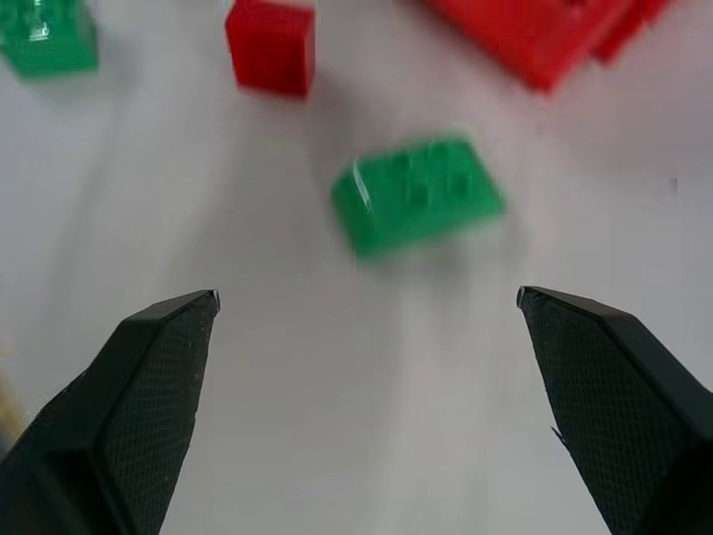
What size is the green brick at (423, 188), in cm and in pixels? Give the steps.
Physical span ≈ 6.0 cm
Endpoints: (338, 216), (483, 169)
Span in the image = √((483 - 338)² + (216 - 169)²) = 152 px
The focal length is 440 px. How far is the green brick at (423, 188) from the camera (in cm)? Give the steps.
Distance = focal length · physical span / span in the image = 440 · 6.0 / 152 = 17.4 cm
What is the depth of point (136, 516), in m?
0.062
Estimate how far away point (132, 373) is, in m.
0.063
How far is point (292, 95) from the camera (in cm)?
19.9
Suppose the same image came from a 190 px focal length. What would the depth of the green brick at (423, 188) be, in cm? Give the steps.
Distance = focal length · physical span / span in the image = 190 · 6.0 / 152 = 7.5 cm
